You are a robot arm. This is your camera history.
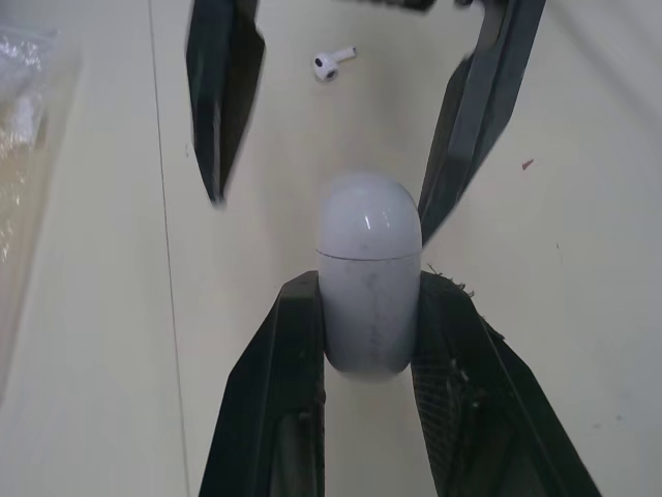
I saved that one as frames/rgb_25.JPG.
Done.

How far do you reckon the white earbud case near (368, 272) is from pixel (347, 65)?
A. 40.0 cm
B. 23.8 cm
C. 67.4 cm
B
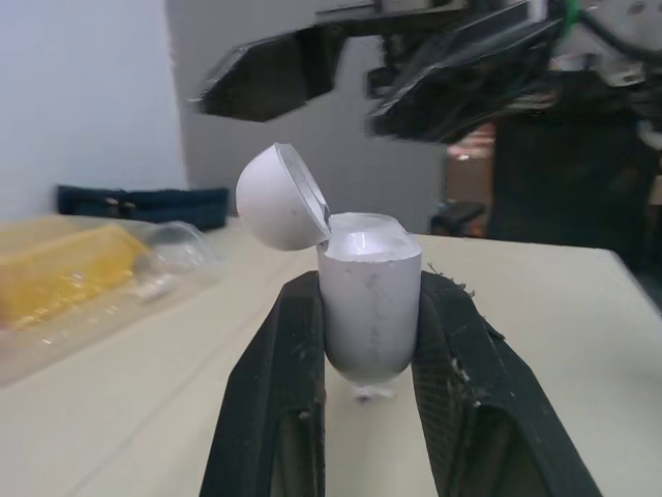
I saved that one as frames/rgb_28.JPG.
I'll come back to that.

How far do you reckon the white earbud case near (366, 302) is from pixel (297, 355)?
1.7 cm
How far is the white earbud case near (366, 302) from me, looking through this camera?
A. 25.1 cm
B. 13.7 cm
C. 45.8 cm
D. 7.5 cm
D
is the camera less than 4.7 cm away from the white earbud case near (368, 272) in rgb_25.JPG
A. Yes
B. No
B
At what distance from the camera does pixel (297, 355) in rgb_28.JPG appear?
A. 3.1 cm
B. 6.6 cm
B
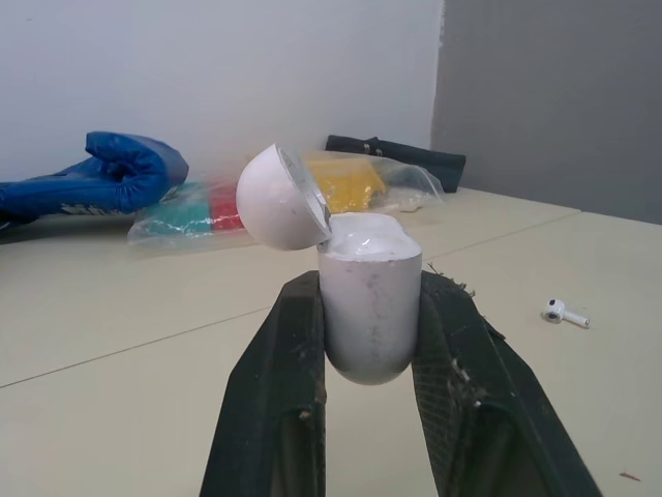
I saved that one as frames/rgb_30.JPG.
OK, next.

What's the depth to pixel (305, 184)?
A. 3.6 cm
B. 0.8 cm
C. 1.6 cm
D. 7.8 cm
D
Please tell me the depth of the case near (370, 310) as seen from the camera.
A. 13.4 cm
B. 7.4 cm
B
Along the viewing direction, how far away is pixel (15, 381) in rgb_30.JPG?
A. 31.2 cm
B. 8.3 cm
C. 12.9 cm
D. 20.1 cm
D
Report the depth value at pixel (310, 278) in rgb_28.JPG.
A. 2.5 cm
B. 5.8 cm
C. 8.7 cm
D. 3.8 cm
C
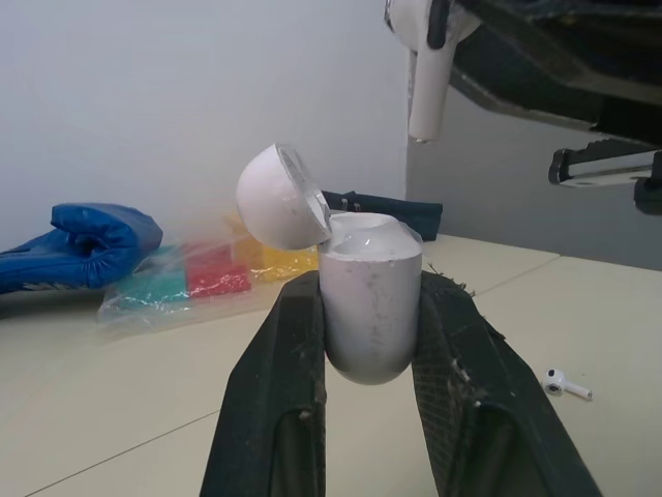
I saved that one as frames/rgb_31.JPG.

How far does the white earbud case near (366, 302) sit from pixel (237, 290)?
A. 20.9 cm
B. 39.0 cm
B
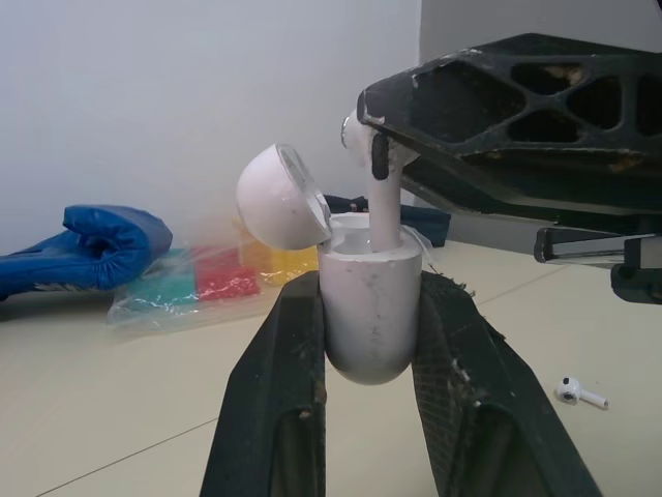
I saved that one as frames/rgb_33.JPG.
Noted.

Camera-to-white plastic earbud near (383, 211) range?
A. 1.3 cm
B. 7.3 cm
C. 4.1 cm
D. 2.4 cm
B
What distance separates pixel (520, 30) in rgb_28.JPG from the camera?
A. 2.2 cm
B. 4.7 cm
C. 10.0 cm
C
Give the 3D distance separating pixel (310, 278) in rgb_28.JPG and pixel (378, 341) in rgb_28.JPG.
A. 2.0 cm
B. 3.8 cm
A
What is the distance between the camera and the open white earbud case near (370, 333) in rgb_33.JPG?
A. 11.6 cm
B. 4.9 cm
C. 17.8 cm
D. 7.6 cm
D
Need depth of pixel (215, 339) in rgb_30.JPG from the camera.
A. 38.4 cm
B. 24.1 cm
B
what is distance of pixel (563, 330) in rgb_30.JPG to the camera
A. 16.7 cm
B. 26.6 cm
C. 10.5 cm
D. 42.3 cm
B
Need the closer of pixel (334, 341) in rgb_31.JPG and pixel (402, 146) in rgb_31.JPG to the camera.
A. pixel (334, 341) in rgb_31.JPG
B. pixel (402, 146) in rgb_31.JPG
A
